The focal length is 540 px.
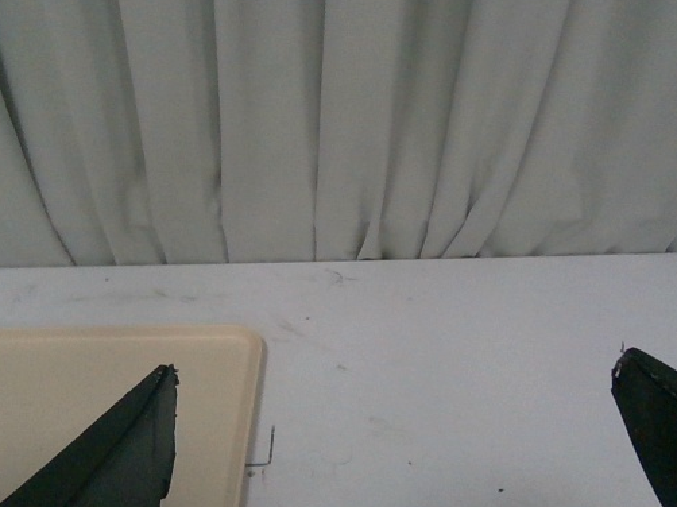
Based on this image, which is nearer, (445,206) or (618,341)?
(618,341)

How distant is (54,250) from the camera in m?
0.60

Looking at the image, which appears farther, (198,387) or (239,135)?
(239,135)

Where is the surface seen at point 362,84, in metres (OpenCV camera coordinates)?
(0.021, -0.153, 0.485)

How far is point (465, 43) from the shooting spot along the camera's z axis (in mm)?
476

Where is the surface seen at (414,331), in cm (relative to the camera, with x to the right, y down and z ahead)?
(7.4, 7.5, 52.5)

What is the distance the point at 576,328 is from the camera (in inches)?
20.83

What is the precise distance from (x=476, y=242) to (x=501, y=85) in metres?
0.19

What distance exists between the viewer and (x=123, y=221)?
0.58 metres

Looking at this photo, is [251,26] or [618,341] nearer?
[251,26]

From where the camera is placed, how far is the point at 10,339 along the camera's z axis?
0.51 metres

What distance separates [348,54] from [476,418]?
0.33m

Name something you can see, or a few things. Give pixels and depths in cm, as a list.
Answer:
- plate (34,415): 42.7 cm

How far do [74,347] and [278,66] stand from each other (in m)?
0.32

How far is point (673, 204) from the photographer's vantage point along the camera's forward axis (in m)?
0.60

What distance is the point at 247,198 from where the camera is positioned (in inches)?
22.21

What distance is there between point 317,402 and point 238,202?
0.23 meters

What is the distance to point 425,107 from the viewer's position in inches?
20.40
